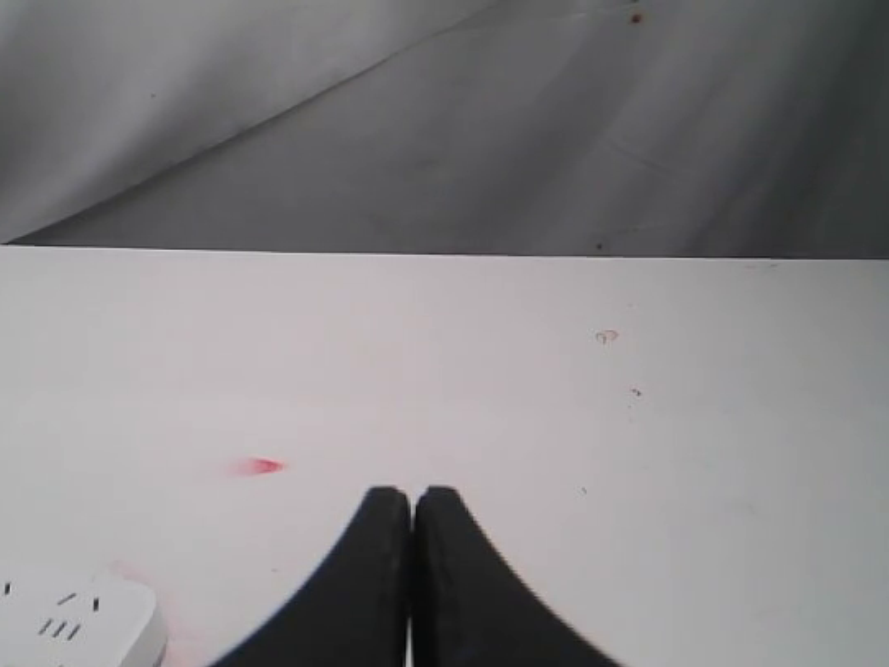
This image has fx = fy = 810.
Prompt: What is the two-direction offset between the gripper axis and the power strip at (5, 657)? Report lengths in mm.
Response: 145 to the left; 133 down

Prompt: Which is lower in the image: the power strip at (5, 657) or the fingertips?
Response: the power strip at (5, 657)

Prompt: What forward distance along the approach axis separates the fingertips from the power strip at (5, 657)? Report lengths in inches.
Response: 5.7

